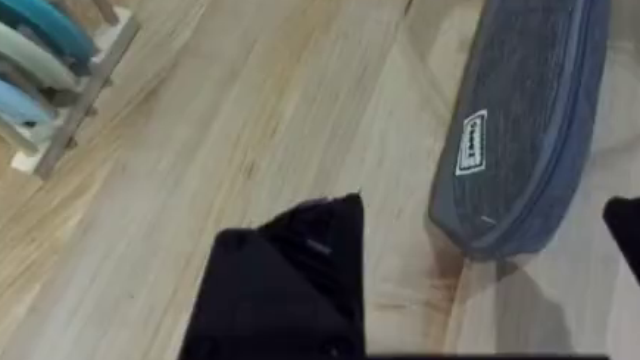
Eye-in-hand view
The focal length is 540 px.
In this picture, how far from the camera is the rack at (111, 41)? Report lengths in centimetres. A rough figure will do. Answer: 37 cm from the camera.
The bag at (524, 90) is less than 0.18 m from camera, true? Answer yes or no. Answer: no
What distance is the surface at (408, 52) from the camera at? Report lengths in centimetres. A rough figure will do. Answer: Its depth is about 38 cm.
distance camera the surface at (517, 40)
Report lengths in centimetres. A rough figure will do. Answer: It's about 31 cm away.
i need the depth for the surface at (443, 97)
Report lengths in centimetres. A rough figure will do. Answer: 37 cm, roughly.
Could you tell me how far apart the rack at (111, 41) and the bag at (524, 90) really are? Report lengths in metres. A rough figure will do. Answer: approx 0.27 m
